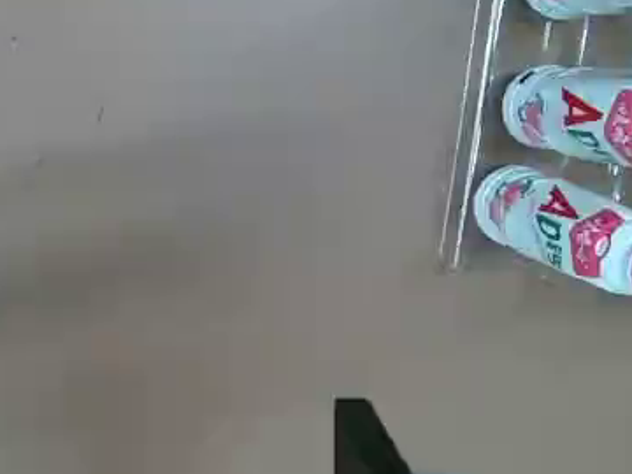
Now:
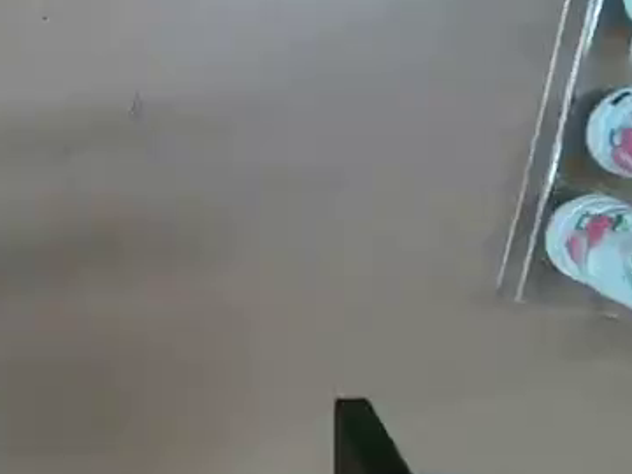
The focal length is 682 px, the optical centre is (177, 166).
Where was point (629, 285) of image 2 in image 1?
[536, 240]
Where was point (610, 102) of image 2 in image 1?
[518, 82]
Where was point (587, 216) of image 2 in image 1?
[504, 185]
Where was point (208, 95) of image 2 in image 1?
[162, 99]
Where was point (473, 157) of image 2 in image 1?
[405, 140]
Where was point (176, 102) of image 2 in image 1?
[134, 107]
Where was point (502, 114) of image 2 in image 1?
[428, 100]
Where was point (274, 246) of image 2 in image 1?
[232, 233]
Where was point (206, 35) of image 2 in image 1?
[156, 46]
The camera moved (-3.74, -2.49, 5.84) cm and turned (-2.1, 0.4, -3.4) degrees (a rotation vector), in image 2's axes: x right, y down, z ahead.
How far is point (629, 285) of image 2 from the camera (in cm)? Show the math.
Same point in image 1: (536, 240)
Lens distortion: small
Without the rotation = (536, 240) rotated by (2.1, -0.4, 3.4) degrees = (524, 235)
Parallax in x = 524 - 629 = -105 px
Pixels from centre = 524 - 177 = 347 px
Depth = (focal length * move right - pixels from centre * move ahead) / parallax = (682 * (-3.74) - 347 * 5.84) / (-105) = (-2550.68 - 2026.48) / (-105) = -4577.16 / (-105) = 43.6 cm
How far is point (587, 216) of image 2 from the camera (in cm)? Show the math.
Same point in image 1: (504, 185)
Lens distortion: small
Without the rotation = (504, 185) rotated by (2.1, -0.4, 3.4) degrees = (497, 179)
Parallax in x = 497 - 587 = -90 px
Pixels from centre = 497 - 177 = 320 px
Depth = (focal length * move right - pixels from centre * move ahead) / parallax = (682 * (-3.74) - 320 * 5.84) / (-90) = (-2550.68 - 1868.8) / (-90) = -4419.48 / (-90) = 49.1 cm
